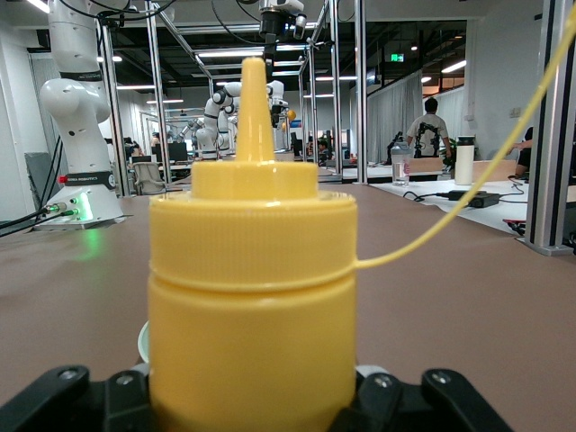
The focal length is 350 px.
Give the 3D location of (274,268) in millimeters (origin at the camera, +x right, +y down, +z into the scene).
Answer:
(-4, 12, 81)

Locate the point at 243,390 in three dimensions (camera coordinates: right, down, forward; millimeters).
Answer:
(-11, 42, 83)

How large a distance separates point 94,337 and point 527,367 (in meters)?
0.408

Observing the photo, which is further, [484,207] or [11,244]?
[484,207]

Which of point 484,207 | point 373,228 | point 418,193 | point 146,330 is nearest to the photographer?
point 146,330

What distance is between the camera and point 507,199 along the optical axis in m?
1.091

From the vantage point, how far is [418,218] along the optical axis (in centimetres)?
87.3

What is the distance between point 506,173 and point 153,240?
1.832 metres

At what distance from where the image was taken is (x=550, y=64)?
20.00 inches

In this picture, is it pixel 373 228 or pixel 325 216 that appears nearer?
pixel 325 216

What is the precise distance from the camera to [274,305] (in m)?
0.082

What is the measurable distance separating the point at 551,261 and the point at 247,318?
596mm

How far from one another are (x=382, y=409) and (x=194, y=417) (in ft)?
0.170

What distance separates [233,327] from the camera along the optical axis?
3.19 inches

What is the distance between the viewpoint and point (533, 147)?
563 millimetres

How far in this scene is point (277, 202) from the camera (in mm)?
85

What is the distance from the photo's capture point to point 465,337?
0.327 metres
